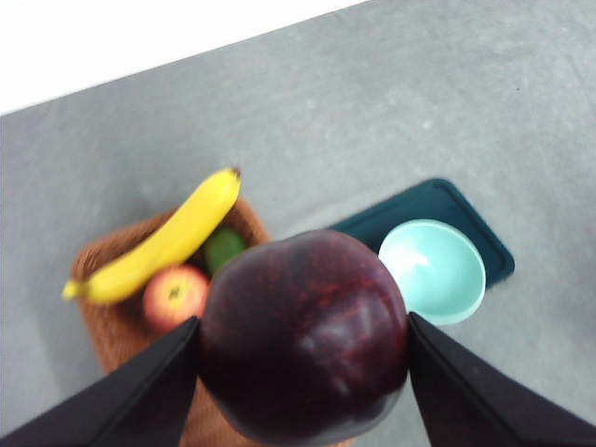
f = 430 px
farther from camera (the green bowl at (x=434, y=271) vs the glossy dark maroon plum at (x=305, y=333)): the green bowl
